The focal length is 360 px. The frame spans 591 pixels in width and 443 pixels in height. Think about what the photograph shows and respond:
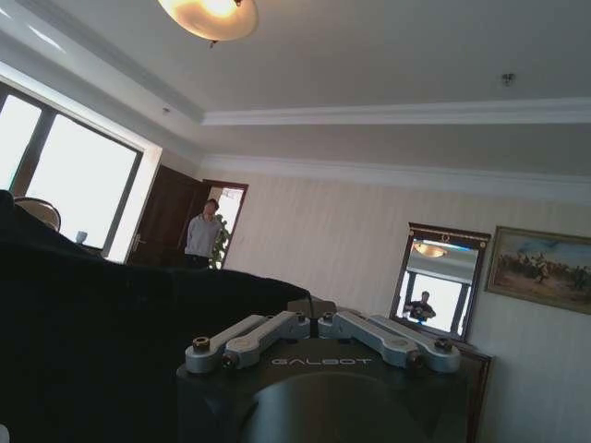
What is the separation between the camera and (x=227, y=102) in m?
3.80

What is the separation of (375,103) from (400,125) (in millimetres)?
273

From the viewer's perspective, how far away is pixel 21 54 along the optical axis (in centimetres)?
355.7

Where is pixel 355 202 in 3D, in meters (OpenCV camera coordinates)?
(0.732, -0.239, 4.106)

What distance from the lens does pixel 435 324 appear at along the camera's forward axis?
10.806 ft

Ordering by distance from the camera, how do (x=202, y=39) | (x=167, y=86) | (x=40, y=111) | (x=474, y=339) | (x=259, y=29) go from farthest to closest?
(x=40, y=111) → (x=167, y=86) → (x=474, y=339) → (x=202, y=39) → (x=259, y=29)

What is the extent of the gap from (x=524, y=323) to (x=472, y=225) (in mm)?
940

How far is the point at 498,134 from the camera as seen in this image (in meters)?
2.71

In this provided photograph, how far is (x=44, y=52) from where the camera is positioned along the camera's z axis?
351.7 cm

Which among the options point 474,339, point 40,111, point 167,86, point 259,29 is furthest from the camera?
point 40,111

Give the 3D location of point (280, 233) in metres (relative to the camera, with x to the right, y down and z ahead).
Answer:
(-0.139, 0.129, 4.552)

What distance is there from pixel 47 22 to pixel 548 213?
4491mm

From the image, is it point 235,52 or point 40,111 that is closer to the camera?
point 235,52

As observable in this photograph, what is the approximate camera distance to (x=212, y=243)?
5069 millimetres

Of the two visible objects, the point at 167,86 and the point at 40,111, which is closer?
the point at 167,86

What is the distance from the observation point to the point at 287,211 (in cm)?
458.0

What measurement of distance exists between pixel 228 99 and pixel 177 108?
0.70 meters

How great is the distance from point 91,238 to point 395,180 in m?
4.19

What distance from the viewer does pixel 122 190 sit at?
5.55 metres

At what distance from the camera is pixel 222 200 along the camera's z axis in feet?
17.50

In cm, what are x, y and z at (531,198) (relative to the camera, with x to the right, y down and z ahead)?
(213.5, -22.0, 318.9)

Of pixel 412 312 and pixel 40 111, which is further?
pixel 40 111

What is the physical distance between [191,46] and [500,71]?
226.7 cm
